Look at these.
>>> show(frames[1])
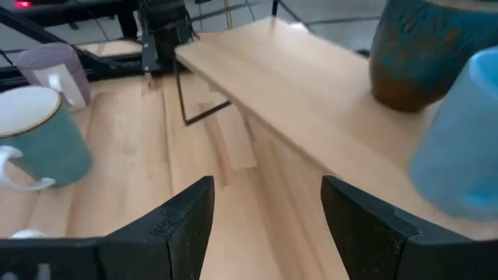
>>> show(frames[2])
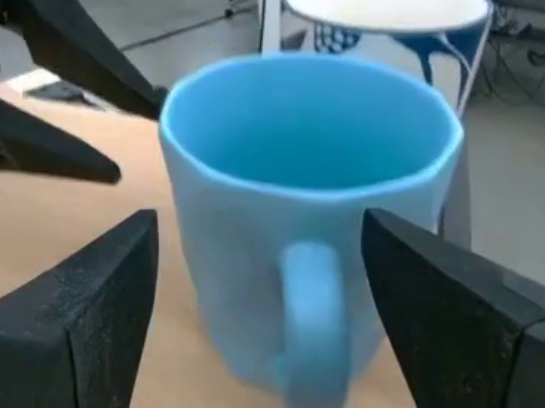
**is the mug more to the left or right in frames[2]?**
right

